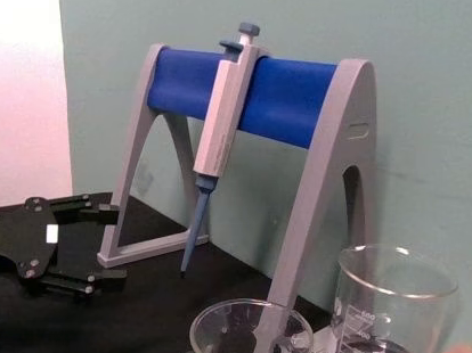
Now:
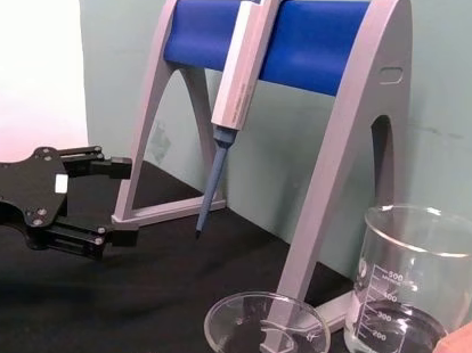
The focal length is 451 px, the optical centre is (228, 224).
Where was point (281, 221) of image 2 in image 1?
[262, 256]
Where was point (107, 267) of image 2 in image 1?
[94, 307]
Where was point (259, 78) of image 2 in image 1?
[238, 128]
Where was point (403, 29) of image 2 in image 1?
[367, 90]
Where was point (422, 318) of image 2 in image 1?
[395, 350]
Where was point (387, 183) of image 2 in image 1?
[359, 225]
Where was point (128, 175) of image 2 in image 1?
[115, 221]
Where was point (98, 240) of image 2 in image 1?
[88, 289]
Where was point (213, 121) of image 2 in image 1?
[196, 169]
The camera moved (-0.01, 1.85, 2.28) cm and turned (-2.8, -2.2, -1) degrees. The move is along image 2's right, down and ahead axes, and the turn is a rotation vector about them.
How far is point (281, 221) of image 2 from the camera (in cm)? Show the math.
Same point in image 1: (262, 256)
Lens distortion: small
Without the rotation = (262, 256) rotated by (2.8, 2.2, 1) degrees = (279, 235)
Parallax in y = 235 - 221 = 14 px
Pixels from centre = 235 - 224 = 11 px
Depth = (focal length * move down - pixels from centre * move ahead) / parallax = (451 * 1.85 - 11 * 2.28) / 14 = (834.35 - 25.08) / 14 = 809.27 / 14 = 57.8 cm
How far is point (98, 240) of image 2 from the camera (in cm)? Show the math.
Same point in image 1: (88, 289)
Lens distortion: small
Without the rotation = (88, 289) rotated by (2.8, 2.2, 1) degrees = (107, 264)
Parallax in y = 264 - 240 = 24 px
Pixels from centre = 264 - 224 = 40 px
Depth = (focal length * move down - pixels from centre * move ahead) / parallax = (451 * 1.85 - 40 * 2.28) / 24 = (834.35 - 91.2) / 24 = 743.15 / 24 = 31.0 cm
